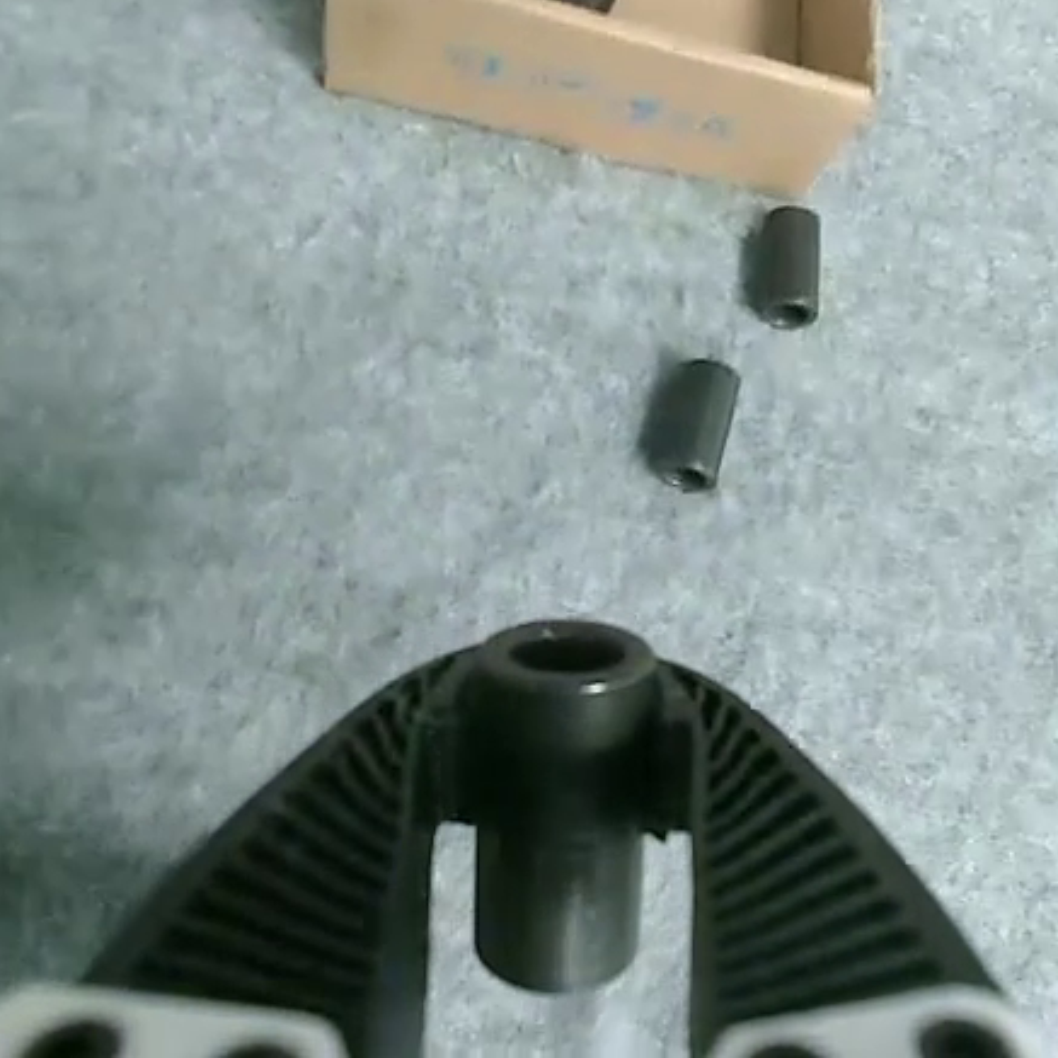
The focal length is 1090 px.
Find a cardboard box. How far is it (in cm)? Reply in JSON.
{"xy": [596, 102], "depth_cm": 31.3}
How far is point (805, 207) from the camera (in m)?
0.331
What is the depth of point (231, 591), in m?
0.263
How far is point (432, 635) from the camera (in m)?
0.272
